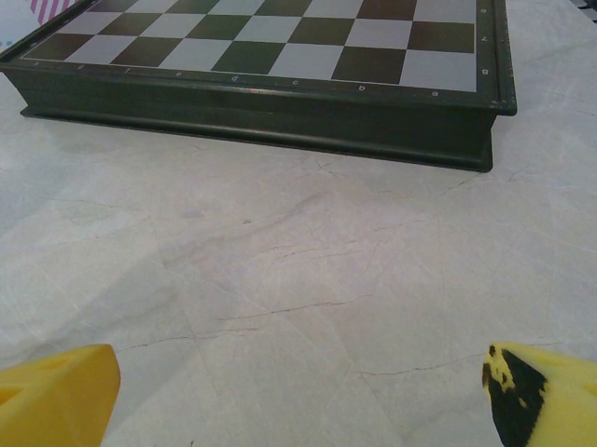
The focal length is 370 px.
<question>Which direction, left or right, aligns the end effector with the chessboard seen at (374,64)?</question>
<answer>Right</answer>
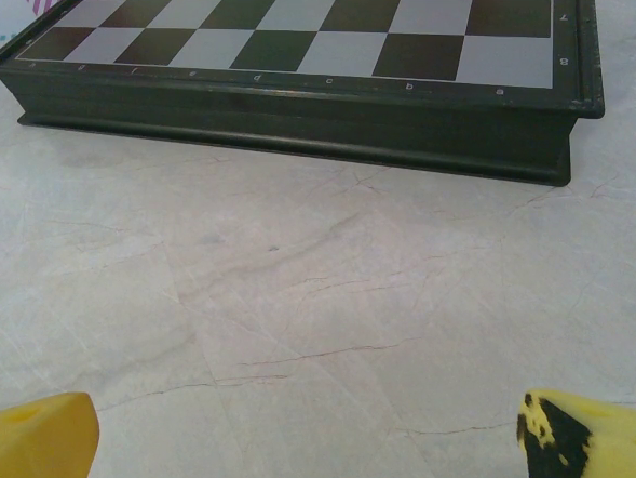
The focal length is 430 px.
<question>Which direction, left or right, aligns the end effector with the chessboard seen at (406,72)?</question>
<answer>Right</answer>
